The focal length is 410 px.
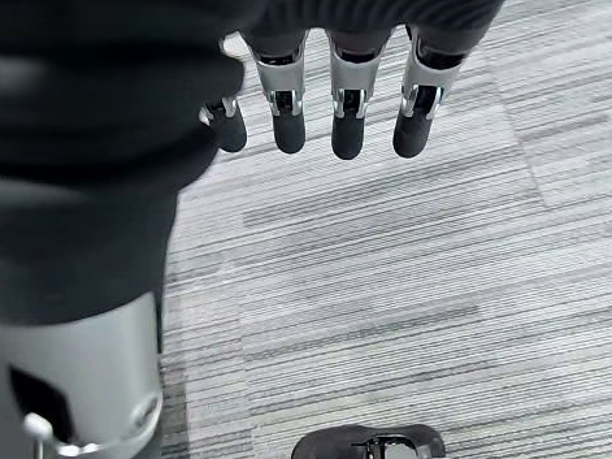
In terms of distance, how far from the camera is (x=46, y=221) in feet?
0.187

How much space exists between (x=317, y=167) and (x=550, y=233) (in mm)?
344

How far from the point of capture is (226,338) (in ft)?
1.924

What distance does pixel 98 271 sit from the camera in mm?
67

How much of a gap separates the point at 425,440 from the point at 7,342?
527mm

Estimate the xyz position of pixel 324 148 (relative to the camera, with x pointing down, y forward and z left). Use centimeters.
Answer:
(-12.8, 65.5, -2.9)

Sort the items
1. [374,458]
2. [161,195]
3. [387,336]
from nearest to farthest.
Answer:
[161,195] < [374,458] < [387,336]

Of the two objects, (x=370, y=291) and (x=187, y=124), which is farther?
(x=370, y=291)

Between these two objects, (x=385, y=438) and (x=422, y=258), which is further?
(x=422, y=258)

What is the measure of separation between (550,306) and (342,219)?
0.300 meters

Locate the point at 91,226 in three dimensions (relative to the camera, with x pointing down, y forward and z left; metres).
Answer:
(0.000, 0.061, 0.031)

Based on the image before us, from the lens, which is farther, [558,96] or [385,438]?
[558,96]

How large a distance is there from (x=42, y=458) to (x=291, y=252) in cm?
36.8

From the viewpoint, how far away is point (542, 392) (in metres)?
0.494

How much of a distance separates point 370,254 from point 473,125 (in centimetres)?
25.5

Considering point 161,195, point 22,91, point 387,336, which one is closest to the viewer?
point 22,91

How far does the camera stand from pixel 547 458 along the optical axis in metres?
0.471

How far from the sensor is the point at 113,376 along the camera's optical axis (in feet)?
0.255

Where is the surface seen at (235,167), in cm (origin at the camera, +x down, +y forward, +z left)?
(-10.1, 67.5, 11.4)

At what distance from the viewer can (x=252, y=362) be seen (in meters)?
0.568

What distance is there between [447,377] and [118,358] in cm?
51.7

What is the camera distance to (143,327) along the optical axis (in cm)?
8.1

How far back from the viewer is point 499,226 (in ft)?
1.865
